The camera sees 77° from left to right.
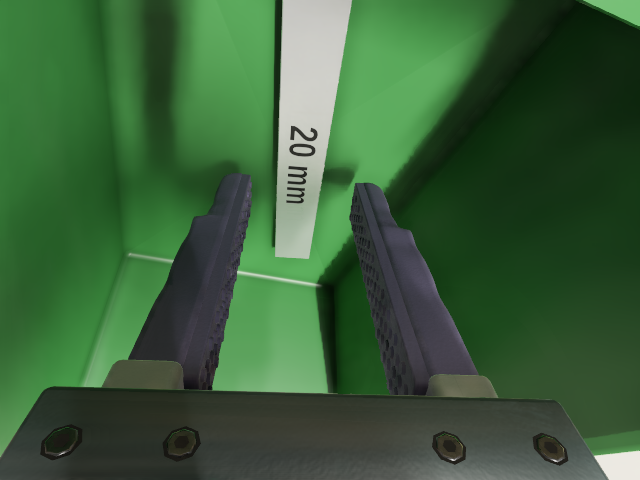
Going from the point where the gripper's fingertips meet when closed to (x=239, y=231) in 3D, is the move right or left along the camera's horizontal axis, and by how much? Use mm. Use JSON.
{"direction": "left", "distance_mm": 18}

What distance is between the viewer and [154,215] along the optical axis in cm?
21.9

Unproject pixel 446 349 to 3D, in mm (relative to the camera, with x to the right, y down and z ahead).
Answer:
(27, 24, 87)

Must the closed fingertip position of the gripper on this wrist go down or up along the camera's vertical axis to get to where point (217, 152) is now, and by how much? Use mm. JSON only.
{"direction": "up", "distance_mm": 21}

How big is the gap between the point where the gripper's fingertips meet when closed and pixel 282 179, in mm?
18

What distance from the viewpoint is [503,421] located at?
62 millimetres

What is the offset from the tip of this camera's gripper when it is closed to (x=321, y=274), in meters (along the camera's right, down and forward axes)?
(0.008, 0.041, 0.106)

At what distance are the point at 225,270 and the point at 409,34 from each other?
98 mm

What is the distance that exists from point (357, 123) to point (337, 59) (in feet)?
0.12

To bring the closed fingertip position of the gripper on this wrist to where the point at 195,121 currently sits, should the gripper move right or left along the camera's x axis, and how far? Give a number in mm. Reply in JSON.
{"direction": "left", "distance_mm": 44}

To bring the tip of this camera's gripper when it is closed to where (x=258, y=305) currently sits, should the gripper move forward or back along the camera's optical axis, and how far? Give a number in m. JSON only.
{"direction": "forward", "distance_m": 0.095}

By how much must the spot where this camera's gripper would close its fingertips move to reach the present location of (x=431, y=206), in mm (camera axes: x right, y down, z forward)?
(58, 3, 16)

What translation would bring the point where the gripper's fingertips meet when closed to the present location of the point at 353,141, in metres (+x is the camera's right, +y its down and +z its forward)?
(0.022, -0.025, 0.007)

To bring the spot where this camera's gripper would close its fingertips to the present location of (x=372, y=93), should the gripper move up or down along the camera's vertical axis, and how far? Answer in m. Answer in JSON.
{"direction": "up", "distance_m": 0.038}

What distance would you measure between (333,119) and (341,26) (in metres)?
0.04

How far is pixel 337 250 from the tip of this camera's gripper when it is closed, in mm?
86

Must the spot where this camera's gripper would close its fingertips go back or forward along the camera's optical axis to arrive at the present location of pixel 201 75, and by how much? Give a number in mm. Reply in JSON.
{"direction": "back", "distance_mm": 20}

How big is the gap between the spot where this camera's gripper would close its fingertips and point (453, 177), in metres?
0.07

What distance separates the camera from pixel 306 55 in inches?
5.13

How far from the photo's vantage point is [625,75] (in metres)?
0.10
